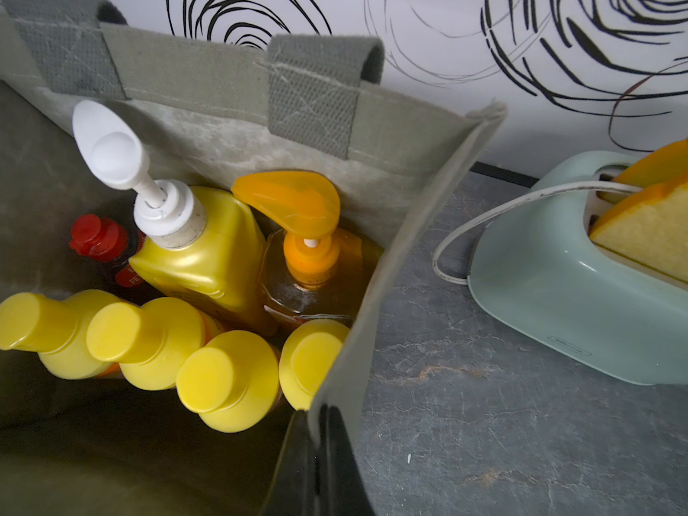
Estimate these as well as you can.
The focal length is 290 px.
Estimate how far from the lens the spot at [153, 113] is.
about 13.3 cm
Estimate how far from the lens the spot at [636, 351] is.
about 29.9 cm
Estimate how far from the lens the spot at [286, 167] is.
about 14.3 cm
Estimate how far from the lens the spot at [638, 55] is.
about 33.4 cm
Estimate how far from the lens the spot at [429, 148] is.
about 11.2 cm
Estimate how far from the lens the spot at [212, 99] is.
about 12.2 cm
